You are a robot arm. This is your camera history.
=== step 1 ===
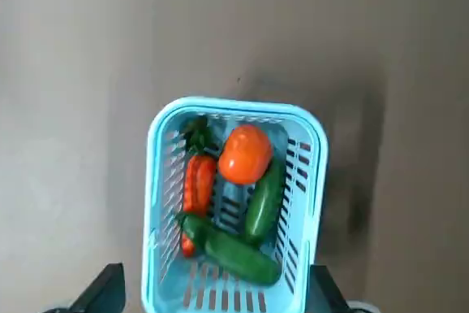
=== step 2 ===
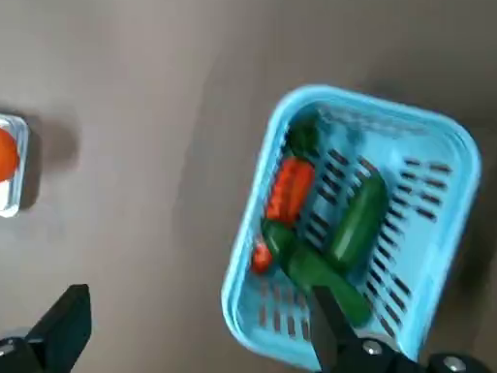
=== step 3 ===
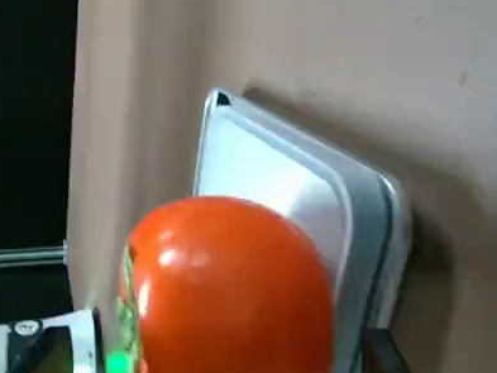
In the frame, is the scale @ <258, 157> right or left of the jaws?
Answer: right
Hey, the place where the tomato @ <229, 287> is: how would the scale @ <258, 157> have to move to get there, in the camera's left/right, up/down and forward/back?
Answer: 1.0 cm left, 3.7 cm down and 8.5 cm back
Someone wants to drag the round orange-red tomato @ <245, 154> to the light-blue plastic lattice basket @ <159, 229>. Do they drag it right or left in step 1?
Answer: left
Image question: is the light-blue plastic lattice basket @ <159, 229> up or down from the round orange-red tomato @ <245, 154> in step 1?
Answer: down
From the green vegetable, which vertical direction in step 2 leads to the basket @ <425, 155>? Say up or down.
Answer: up
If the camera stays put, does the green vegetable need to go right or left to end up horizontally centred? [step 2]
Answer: left
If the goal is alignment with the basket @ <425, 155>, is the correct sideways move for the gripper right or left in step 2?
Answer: right
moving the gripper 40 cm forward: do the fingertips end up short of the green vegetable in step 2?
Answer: nope
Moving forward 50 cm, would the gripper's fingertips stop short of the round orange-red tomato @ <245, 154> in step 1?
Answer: nope
